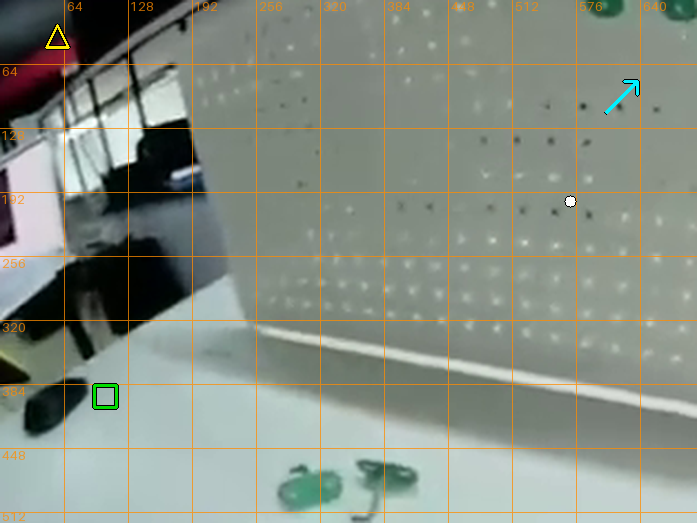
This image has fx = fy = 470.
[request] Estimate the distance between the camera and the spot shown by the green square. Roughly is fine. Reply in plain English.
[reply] The depth is 48 centimeters.
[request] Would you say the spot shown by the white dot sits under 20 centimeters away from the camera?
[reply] Nope.
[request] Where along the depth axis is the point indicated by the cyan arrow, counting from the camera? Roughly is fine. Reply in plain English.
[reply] The point indicated by the cyan arrow sits about 25 centimeters away.
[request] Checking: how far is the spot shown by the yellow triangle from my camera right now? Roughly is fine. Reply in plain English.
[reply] Its depth is about 57 centimeters.
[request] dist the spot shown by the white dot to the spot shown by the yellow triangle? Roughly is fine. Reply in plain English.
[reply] They're about 72 centimeters apart.
